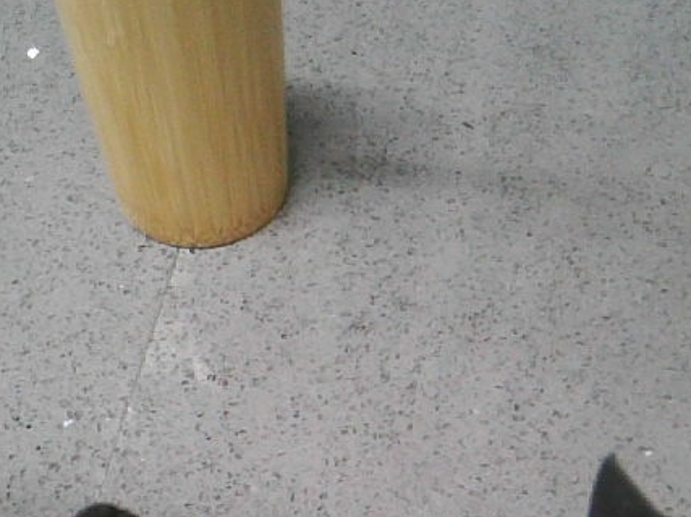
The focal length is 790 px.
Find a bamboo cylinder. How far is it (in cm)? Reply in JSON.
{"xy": [177, 47], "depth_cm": 26.9}
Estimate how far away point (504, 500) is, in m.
0.29
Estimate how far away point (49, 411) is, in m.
0.31
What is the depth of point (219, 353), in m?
0.32
